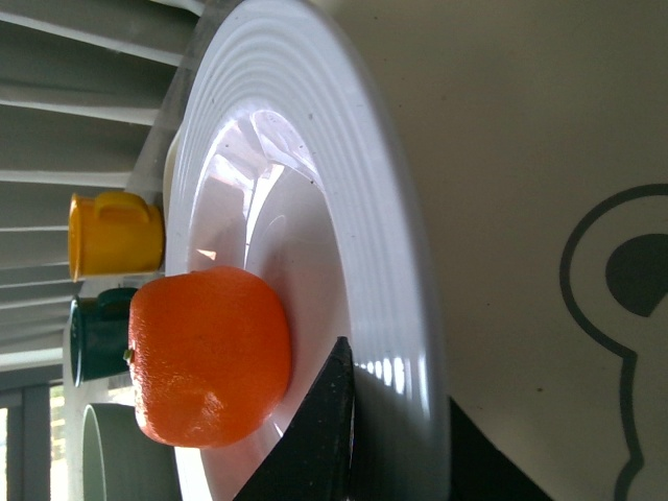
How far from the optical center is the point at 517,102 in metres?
0.100

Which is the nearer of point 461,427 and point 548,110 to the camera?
point 461,427

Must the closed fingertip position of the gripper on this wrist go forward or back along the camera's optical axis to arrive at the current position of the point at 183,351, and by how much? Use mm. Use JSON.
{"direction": "forward", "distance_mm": 39}

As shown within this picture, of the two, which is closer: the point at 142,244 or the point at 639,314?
the point at 639,314

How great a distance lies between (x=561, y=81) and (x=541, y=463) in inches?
3.42

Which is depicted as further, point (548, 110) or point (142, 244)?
point (142, 244)

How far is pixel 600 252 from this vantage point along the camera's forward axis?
8.5 cm

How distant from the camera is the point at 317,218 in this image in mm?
148

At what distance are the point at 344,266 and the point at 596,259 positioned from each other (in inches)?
2.07

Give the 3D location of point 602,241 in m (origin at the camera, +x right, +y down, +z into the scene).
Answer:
(0.055, -0.003, 0.085)

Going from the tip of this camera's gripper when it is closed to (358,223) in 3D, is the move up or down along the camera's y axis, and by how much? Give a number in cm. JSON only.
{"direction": "up", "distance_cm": 2.8}

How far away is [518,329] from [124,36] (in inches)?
13.16

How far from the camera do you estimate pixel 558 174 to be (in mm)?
92

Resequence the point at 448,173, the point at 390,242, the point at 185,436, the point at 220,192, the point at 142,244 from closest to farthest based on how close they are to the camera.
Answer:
the point at 390,242 < the point at 448,173 < the point at 185,436 < the point at 220,192 < the point at 142,244

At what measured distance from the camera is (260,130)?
149mm

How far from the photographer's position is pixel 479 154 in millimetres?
107

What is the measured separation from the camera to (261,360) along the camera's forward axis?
0.149 meters

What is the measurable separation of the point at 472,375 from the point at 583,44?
8.1cm

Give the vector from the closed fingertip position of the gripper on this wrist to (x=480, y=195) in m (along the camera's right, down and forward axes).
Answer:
(0.030, -0.038, 0.007)

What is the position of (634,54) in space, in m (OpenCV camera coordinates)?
(0.059, -0.039, 0.081)

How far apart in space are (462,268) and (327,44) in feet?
0.213

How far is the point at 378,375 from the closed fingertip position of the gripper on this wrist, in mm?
28

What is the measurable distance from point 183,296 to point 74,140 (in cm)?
37.4

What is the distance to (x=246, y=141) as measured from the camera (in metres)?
0.163

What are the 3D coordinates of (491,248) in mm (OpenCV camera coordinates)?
(40, -2, 105)

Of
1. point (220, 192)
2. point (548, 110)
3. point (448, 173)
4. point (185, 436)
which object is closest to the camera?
point (548, 110)

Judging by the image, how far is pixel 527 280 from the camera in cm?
9.7
